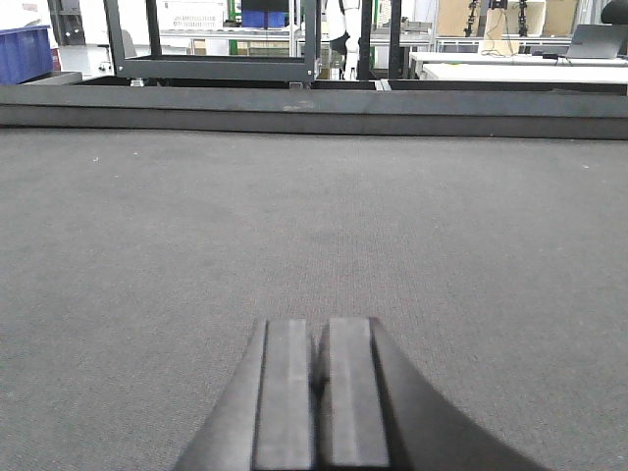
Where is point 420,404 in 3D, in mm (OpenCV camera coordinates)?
(18, 31, 81)

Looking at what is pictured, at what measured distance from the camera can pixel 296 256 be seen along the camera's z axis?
18.62 inches

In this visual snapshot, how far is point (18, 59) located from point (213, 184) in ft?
3.87

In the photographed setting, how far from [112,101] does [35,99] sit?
0.478 feet

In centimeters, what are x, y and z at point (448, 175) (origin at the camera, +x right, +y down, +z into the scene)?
(19.4, -6.3, 69.6)

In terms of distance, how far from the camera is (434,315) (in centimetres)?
38.4

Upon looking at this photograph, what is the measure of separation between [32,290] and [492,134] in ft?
2.52

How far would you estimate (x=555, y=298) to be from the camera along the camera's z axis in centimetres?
40.9

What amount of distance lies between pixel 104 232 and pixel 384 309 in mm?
312

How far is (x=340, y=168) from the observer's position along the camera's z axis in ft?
2.39

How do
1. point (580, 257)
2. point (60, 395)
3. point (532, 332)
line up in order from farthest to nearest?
point (580, 257) > point (532, 332) > point (60, 395)

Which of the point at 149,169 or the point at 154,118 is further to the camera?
the point at 154,118

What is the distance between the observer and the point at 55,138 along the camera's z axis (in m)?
0.87

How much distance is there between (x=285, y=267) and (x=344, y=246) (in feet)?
0.24

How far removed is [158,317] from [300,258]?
0.15m

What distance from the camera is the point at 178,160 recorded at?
2.474 ft

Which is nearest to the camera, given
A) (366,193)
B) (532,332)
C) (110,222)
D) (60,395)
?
(60,395)

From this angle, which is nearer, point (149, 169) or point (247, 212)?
point (247, 212)

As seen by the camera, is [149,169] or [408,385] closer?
[408,385]

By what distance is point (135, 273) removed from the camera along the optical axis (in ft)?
1.44

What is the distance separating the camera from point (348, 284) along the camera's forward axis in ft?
1.40

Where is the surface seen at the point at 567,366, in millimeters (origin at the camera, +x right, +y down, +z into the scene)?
(172, 100, 331)

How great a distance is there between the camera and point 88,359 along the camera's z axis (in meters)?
0.33
